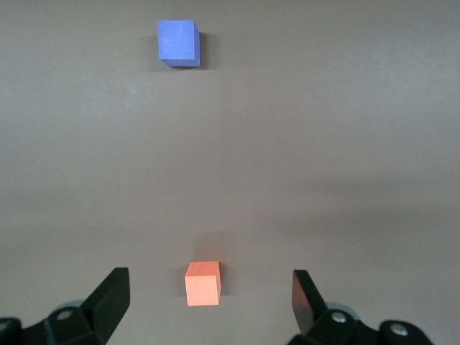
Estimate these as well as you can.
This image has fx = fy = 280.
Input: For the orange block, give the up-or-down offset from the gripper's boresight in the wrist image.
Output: down 7.5 inches
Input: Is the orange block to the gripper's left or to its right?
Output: left
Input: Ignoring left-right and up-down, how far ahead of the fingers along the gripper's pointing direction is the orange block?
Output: 13.6 inches
